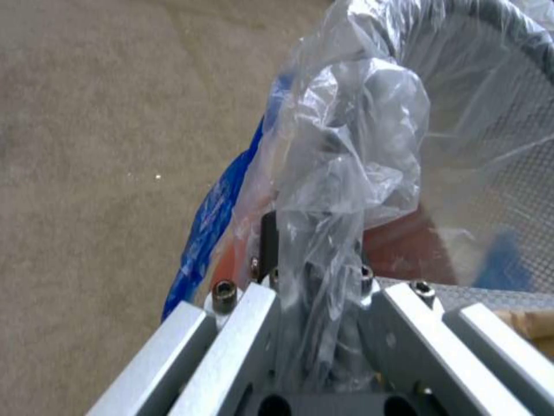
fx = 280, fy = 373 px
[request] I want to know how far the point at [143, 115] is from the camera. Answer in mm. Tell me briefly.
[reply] The depth of the point at [143, 115] is 636 mm.
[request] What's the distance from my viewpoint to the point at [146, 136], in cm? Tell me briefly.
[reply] The point at [146, 136] sits 61 cm from the camera.
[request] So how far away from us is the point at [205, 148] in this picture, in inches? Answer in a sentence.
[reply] The z-distance from the camera to the point at [205, 148] is 26 in.
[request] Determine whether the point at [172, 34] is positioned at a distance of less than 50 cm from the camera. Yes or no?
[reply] No.
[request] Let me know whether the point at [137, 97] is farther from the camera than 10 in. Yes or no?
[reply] Yes.
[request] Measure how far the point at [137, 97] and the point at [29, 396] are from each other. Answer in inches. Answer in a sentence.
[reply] The distance separating the point at [137, 97] and the point at [29, 396] is roughly 19 in.
